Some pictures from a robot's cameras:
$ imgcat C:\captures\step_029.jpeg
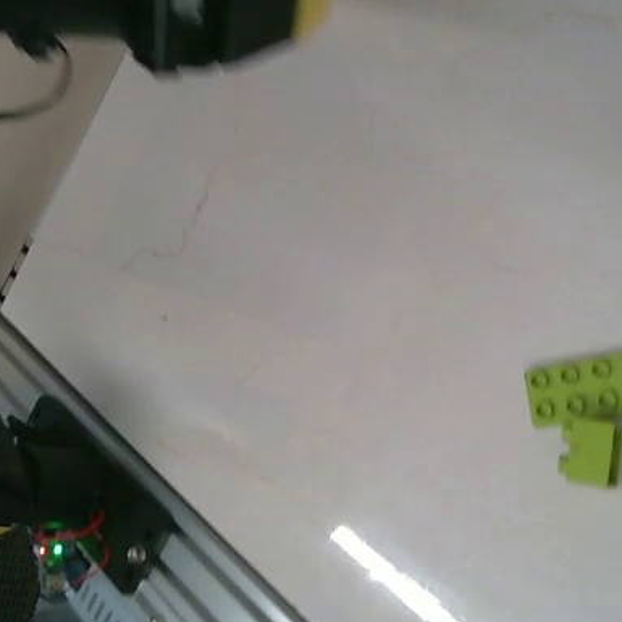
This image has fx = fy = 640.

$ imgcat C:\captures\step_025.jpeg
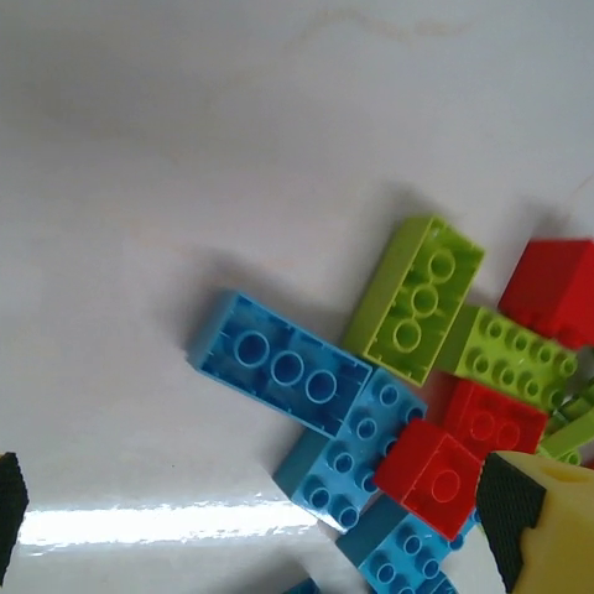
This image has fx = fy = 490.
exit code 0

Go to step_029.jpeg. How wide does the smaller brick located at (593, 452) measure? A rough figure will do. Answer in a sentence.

The span of the smaller brick located at (593, 452) from edge to edge is 0.02m.

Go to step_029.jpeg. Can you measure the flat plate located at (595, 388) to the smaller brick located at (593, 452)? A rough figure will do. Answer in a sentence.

The smaller brick located at (593, 452) lies at a distance from the flat plate located at (595, 388) of about 0.04m.

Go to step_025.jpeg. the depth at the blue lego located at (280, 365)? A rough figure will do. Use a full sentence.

The distance from the camera to the blue lego located at (280, 365) comes out to 0.18m.

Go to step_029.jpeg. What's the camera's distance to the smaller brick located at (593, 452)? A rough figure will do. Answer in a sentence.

Looking through the camera, the smaller brick located at (593, 452) is about 0.30m away.

